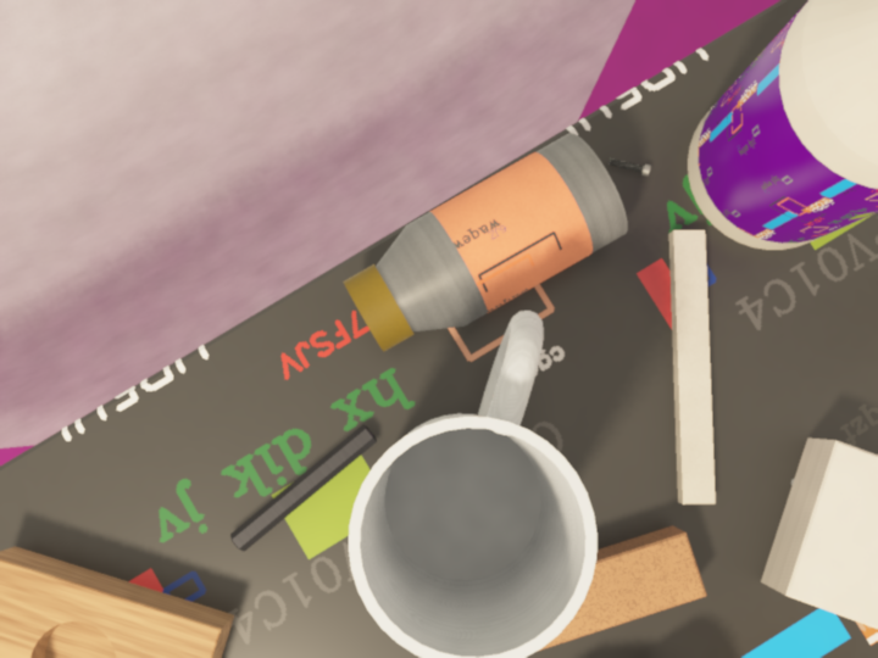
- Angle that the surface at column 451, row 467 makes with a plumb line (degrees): 90°
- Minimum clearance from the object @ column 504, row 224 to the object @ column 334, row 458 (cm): 3.2 centimetres
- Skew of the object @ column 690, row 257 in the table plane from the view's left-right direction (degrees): 89°
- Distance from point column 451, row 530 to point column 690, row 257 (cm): 14.0 centimetres
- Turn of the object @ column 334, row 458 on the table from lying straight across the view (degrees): 40°
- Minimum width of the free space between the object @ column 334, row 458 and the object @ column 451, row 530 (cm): 0.7 centimetres
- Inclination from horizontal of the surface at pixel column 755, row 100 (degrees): 90°
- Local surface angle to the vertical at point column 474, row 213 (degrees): 63°
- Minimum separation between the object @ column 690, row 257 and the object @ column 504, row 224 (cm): 2.3 centimetres
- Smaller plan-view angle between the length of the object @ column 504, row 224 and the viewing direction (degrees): 61°
